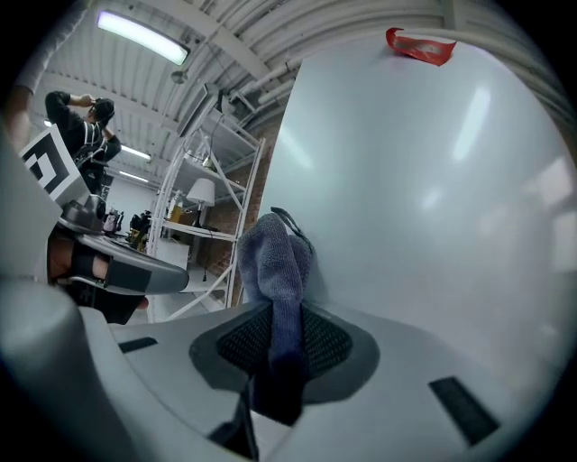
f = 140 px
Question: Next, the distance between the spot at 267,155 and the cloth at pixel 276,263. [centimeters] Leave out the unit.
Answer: 137

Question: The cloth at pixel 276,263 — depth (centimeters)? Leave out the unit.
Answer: 10

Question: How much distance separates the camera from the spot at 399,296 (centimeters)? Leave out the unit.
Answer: 7

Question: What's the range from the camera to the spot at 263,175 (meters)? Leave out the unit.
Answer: 1.17

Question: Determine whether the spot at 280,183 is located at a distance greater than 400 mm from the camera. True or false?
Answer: False.

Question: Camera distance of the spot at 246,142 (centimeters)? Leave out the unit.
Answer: 105

